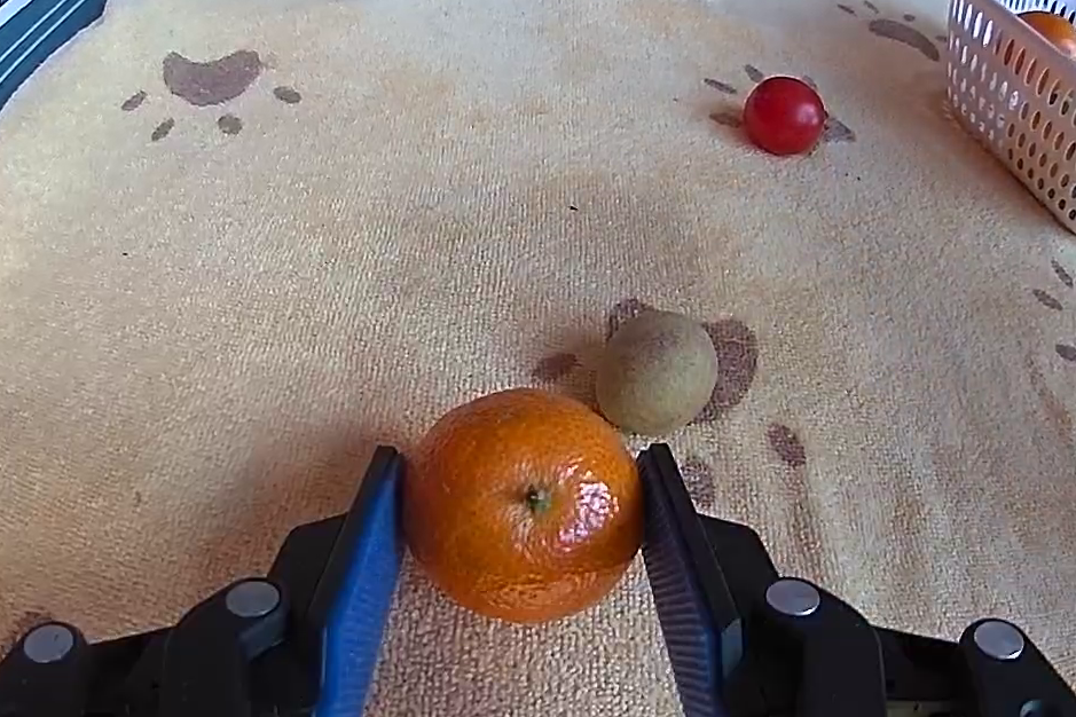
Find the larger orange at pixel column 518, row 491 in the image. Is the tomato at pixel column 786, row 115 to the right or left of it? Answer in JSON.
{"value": "right"}
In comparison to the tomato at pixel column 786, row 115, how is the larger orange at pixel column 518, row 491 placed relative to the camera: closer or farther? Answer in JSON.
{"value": "closer"}
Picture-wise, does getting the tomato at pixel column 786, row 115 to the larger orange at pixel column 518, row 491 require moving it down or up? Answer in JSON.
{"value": "down"}
